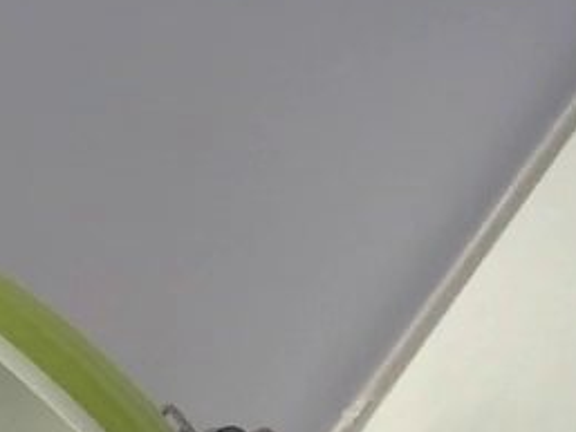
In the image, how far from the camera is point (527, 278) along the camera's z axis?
67.9cm

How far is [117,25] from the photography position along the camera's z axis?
591 mm

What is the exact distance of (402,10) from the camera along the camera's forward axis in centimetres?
68.0

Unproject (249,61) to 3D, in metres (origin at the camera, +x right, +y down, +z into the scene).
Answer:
(-0.028, -0.107, 0.638)

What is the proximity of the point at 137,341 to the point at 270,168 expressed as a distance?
16.3cm

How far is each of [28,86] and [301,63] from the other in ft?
0.646

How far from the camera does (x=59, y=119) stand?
58.8cm

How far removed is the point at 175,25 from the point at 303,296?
0.765 feet

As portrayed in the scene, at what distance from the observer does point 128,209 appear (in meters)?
0.626

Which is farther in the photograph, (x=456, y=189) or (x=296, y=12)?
(x=456, y=189)

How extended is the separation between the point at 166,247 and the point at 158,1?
17.0cm

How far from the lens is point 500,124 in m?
0.744

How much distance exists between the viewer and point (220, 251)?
66.5cm

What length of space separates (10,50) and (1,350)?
49.0 cm

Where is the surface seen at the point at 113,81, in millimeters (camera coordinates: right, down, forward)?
(-118, -89, 599)

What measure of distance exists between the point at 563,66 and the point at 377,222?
20.1 cm

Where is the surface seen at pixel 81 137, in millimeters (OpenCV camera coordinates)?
(-140, -52, 598)

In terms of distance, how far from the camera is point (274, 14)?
0.638 metres

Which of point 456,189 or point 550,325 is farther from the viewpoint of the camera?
point 456,189

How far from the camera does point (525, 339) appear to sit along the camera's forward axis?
0.647 meters
